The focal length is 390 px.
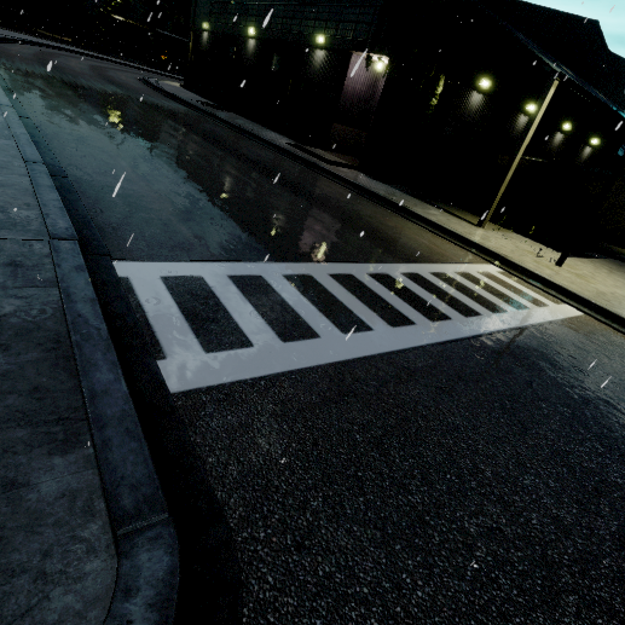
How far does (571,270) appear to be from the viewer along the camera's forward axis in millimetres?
13182

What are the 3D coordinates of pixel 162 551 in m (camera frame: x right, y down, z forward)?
(-0.88, 1.41, 2.26)

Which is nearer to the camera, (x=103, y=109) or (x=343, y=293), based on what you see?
(x=343, y=293)

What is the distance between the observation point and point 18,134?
8.76 metres

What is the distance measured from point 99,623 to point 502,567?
114 inches

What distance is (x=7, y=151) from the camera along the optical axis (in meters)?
7.63

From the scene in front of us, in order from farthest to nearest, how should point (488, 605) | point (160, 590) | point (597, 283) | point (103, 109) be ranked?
point (103, 109), point (597, 283), point (488, 605), point (160, 590)

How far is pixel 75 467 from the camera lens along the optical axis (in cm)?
258

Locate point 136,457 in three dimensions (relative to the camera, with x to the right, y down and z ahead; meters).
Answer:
(-1.25, 1.03, 2.73)

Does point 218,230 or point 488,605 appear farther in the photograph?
point 218,230

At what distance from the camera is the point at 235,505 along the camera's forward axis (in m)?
2.94

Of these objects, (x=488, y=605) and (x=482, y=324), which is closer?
(x=488, y=605)

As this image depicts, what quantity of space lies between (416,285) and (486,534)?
561 centimetres

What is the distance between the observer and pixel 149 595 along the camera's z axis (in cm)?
206

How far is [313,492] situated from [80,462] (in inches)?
69.8

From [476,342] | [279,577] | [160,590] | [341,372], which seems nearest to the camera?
[160,590]

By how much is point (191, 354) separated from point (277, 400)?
1.11 meters

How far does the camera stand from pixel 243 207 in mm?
9773

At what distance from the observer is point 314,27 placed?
22644 mm

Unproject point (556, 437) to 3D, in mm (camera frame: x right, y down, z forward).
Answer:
(3092, 1579, 4920)

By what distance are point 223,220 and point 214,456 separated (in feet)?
20.4

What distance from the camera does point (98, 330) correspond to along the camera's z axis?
3782mm

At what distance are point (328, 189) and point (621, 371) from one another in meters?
11.0
